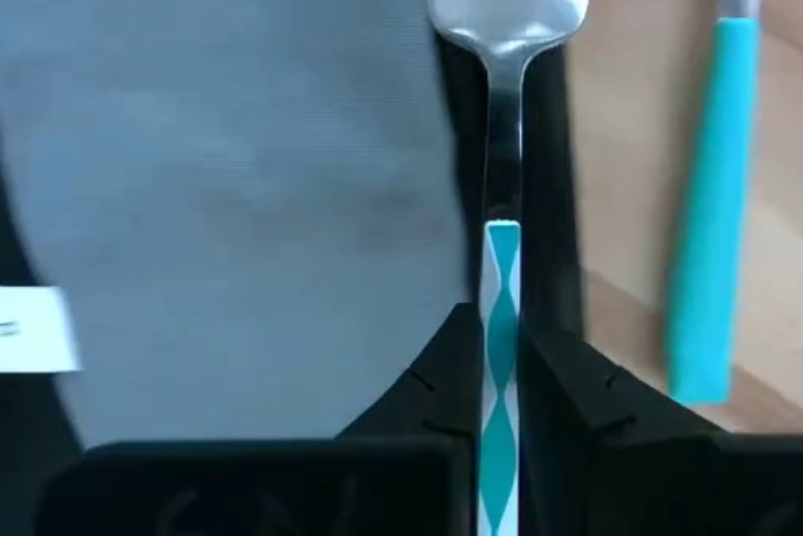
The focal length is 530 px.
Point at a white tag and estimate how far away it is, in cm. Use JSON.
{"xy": [2, 329], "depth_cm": 15.4}
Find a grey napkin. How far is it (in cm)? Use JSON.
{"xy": [220, 164], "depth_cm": 14.4}
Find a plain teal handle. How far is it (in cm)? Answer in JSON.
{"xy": [706, 196], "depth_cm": 14.5}
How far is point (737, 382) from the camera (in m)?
0.172
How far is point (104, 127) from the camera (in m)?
0.142
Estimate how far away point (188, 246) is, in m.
0.149
